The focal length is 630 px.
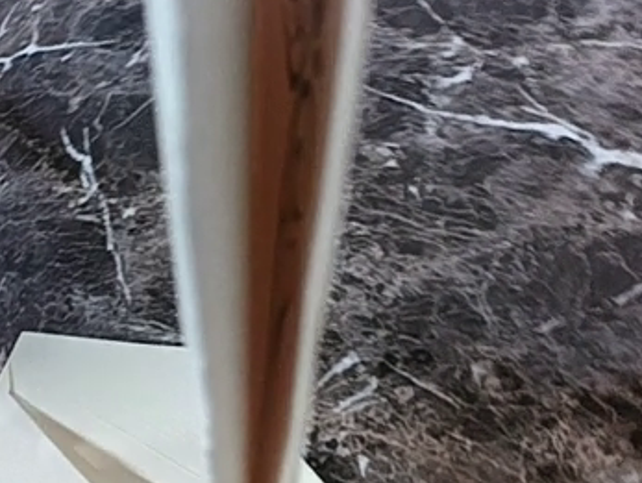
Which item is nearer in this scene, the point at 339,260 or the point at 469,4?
the point at 339,260

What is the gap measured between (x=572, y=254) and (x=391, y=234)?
92mm

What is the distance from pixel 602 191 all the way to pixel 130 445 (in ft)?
0.88

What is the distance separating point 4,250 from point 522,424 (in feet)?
1.11

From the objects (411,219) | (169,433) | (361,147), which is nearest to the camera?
(169,433)

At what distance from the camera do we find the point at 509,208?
12.21 inches

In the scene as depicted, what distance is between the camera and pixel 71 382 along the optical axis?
330 millimetres

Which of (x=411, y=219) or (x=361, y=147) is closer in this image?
(x=411, y=219)

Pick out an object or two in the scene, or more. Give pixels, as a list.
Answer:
- letter [259,110]

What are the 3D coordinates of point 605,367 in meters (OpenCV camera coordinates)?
(0.127, 0.057, 0.260)

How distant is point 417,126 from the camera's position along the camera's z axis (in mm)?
350

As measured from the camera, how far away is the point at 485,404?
0.27 metres

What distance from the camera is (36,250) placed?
0.39 meters

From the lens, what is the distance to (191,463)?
0.29m

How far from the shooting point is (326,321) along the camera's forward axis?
1.012 ft

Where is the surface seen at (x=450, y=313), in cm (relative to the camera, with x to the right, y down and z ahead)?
(6.1, 3.4, 29.3)

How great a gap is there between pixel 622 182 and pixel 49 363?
328 millimetres

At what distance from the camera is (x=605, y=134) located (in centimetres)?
31.4
